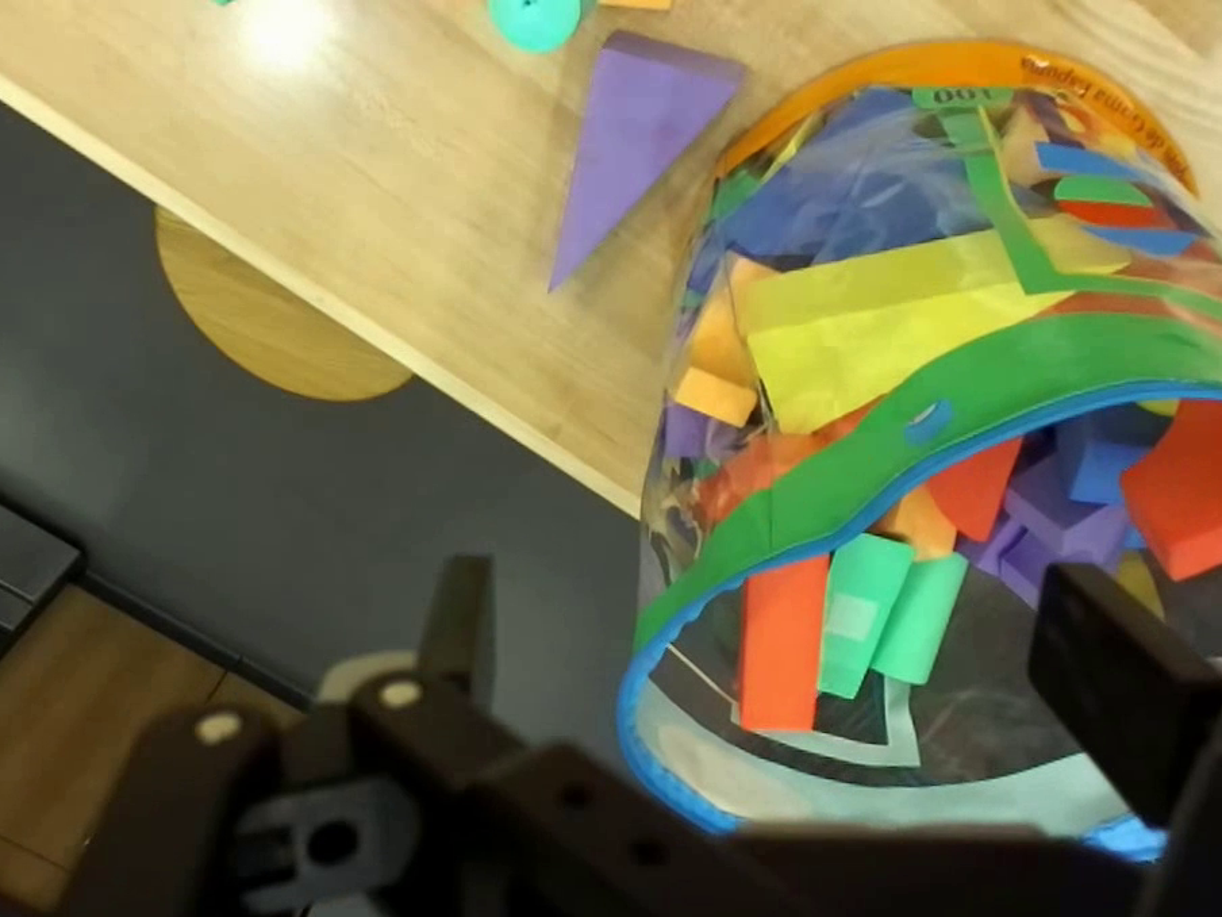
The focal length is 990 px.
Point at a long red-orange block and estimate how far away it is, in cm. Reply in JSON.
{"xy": [784, 590], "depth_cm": 47.3}
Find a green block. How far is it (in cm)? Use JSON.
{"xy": [905, 657], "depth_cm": 53.2}
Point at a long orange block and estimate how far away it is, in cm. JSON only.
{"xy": [965, 488], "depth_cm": 46.4}
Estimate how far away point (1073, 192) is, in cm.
38.9
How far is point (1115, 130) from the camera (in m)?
0.46
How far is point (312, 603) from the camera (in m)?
2.60
